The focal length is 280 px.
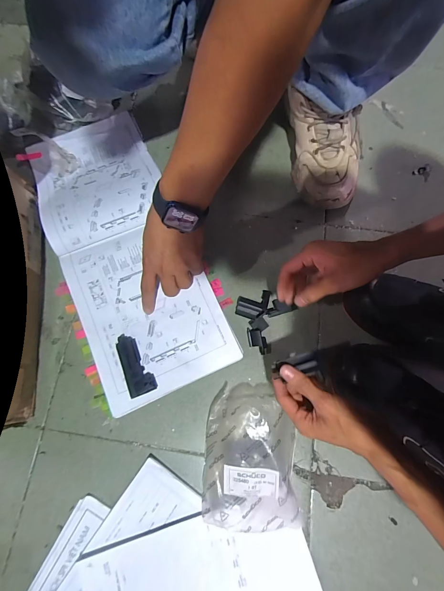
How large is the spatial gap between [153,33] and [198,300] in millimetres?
337

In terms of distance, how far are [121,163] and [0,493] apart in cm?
53.2

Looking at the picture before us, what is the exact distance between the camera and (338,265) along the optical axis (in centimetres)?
35.0

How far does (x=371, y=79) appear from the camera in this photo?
39.4cm

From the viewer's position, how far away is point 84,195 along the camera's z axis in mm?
470

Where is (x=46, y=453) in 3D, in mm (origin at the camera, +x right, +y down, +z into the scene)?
(-247, 222, 400)

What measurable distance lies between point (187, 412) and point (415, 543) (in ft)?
1.15

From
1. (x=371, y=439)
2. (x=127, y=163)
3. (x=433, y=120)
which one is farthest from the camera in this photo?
(x=433, y=120)

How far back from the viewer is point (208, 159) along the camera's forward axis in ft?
0.92

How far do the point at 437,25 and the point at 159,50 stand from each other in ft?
0.96

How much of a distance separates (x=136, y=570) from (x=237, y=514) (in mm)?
147

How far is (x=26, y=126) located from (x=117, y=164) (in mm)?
190

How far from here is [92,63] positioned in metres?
0.32

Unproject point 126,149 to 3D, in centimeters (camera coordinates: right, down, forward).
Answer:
(-17.5, -26.9, 52.4)

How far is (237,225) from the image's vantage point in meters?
0.51

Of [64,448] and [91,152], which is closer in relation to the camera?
[64,448]

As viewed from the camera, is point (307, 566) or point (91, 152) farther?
point (91, 152)

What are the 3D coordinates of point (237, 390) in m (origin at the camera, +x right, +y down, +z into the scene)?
(0.024, 0.144, 0.434)

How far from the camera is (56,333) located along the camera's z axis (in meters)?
0.45

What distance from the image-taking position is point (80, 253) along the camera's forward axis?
45.4cm

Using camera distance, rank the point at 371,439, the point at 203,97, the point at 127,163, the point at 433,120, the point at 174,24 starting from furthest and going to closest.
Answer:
1. the point at 433,120
2. the point at 127,163
3. the point at 174,24
4. the point at 371,439
5. the point at 203,97

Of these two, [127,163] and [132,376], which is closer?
[132,376]

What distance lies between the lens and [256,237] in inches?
19.98
